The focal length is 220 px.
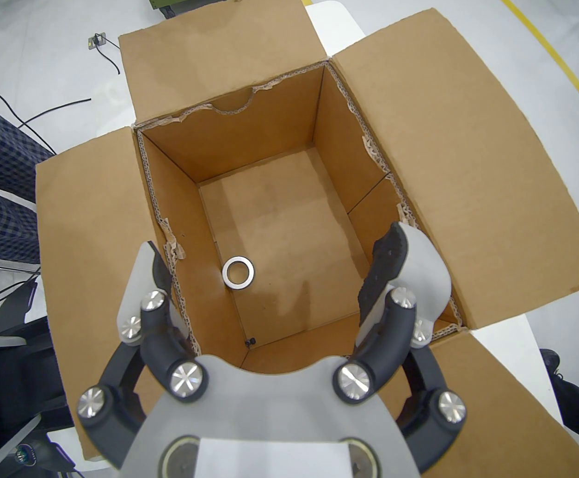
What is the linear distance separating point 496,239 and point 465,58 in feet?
0.586

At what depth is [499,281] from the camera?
0.580 ft

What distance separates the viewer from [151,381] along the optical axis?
181mm

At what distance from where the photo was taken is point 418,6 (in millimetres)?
1213

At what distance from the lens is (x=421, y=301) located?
8.3cm

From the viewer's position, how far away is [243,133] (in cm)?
29.6

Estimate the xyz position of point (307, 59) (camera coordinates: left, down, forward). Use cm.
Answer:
(-2.0, -19.9, 22.8)

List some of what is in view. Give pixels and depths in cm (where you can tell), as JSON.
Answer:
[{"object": "ring", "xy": [237, 273]}, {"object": "box", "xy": [269, 145], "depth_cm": 34.4}]

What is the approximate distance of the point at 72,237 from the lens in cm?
20.0

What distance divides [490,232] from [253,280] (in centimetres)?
28.9

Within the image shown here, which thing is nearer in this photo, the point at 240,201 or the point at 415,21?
the point at 415,21

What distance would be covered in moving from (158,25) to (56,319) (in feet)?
1.108

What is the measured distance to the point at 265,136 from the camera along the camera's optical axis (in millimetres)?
318

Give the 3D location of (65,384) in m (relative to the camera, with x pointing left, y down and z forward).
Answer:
(0.200, 0.132, 0.177)

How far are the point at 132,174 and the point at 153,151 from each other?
0.048 meters

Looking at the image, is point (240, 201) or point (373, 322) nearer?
point (373, 322)

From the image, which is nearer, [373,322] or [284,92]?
[373,322]

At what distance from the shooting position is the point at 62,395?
0.512 metres
